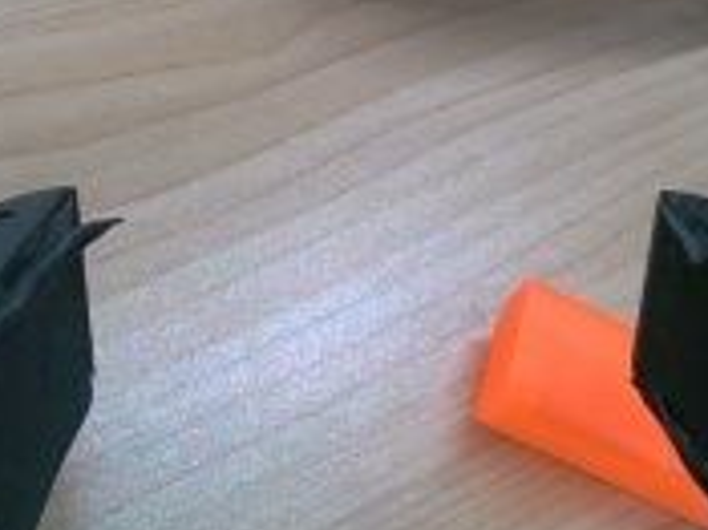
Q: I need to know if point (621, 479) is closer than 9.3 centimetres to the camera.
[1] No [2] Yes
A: 1
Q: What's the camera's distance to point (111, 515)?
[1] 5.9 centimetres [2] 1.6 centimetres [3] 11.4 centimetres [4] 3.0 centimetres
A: 3
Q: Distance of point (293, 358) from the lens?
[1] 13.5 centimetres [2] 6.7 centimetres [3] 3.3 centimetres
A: 1
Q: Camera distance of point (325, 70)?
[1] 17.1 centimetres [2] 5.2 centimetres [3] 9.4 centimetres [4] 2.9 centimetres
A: 1
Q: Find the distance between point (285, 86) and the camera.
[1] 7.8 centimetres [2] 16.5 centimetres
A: 2
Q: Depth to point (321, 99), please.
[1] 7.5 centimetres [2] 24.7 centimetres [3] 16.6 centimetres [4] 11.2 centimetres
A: 3
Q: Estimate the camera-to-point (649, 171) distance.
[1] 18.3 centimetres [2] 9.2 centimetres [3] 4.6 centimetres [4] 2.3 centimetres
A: 1
